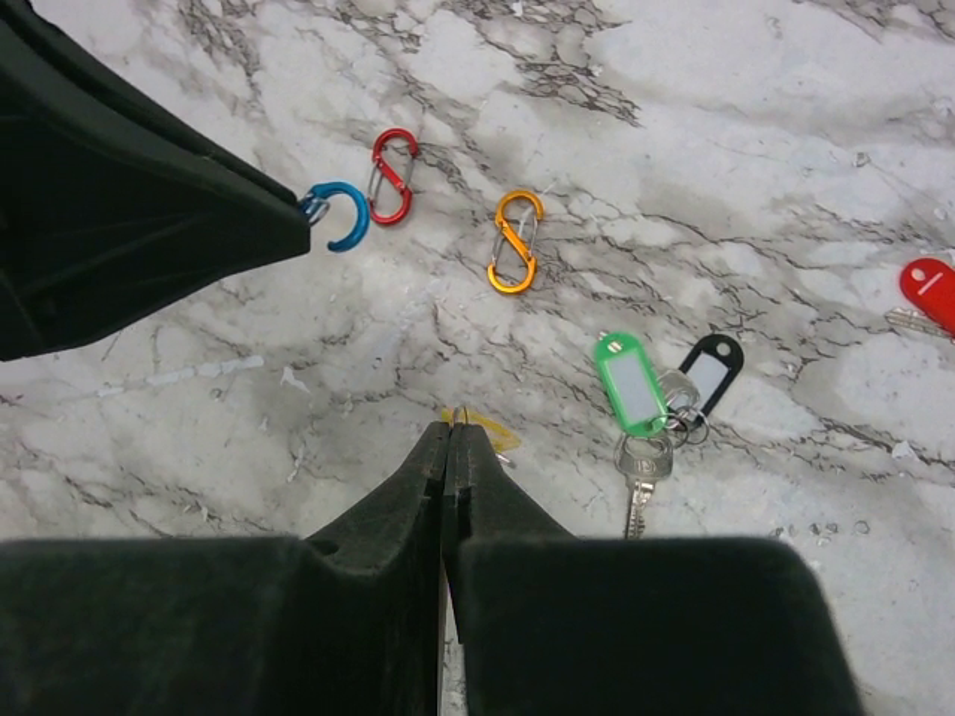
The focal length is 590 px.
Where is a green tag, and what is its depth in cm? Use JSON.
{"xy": [624, 369], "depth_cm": 26.2}
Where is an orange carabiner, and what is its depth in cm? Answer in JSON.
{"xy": [515, 239], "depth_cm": 27.7}
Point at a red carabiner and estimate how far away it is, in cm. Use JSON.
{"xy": [382, 170], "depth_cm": 29.3}
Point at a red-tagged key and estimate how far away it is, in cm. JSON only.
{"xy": [927, 282], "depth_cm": 25.4}
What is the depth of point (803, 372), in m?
0.257
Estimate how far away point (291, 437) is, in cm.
28.1
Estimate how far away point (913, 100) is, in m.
0.271
